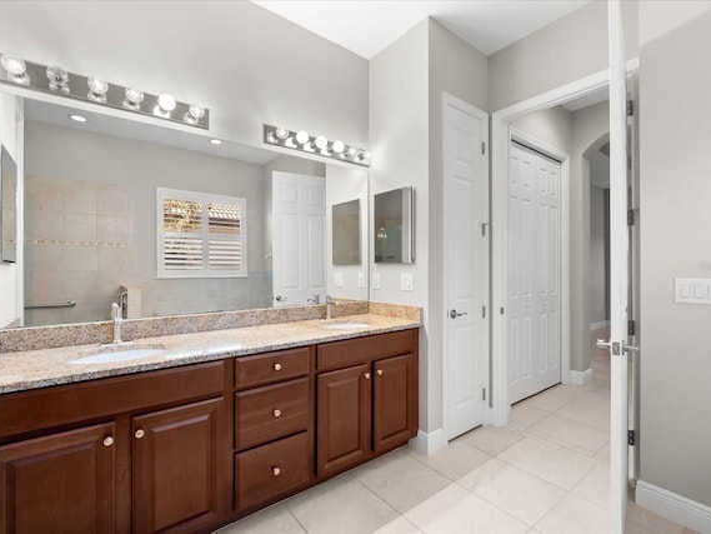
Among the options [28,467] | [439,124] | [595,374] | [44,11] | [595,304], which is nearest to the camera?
[28,467]

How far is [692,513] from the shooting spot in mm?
1699

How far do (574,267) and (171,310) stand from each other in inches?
149

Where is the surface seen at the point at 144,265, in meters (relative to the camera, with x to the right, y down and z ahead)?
(-1.13, -0.01, 1.86)

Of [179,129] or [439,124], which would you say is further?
[439,124]

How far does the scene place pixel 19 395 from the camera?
115 centimetres

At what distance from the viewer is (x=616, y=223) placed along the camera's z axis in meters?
1.37

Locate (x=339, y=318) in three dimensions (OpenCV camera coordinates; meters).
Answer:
(-0.12, 0.38, 2.64)

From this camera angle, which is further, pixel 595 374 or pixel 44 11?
pixel 595 374

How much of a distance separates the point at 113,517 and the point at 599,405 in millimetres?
3597

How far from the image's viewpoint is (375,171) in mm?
2790

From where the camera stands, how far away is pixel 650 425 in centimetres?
184

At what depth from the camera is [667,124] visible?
1.80m

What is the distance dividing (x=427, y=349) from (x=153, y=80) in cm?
228

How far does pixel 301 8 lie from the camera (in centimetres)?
229

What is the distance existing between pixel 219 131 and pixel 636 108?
2376mm

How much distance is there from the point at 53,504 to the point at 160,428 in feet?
1.24

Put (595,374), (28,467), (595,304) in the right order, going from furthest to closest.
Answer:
(595,304), (595,374), (28,467)

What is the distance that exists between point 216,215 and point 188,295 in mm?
499

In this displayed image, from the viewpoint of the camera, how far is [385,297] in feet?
8.86

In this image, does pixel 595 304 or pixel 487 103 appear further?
pixel 595 304

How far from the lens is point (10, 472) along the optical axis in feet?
3.72

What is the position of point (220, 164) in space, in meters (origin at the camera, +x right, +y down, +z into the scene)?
(-0.82, -0.62, 2.13)
